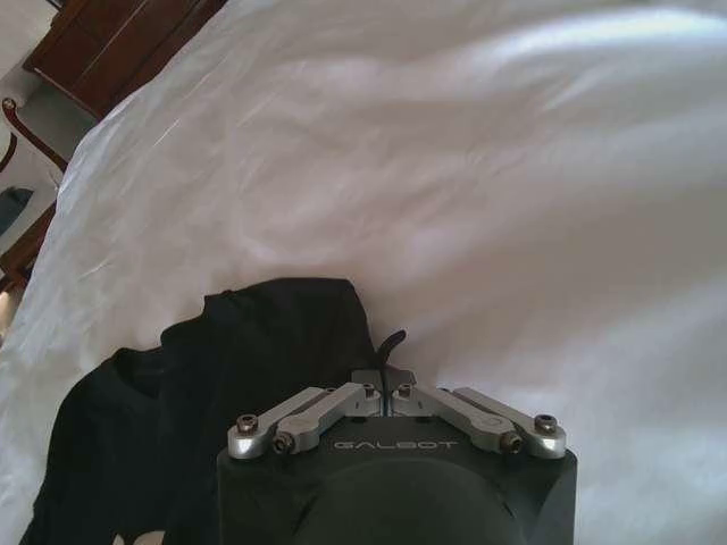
The estimated depth of the spot at pixel (x=216, y=360) from the camera is 0.393 m.
Measured from the camera, the farther of the spot at pixel (x=253, y=22) and the spot at pixel (x=345, y=321) is the spot at pixel (x=253, y=22).
The estimated depth of the spot at pixel (x=38, y=60) from the camera is 2.374 m.
Of the spot at pixel (x=345, y=286) and the spot at pixel (x=516, y=434), the more distant from the viewpoint is the spot at pixel (x=345, y=286).
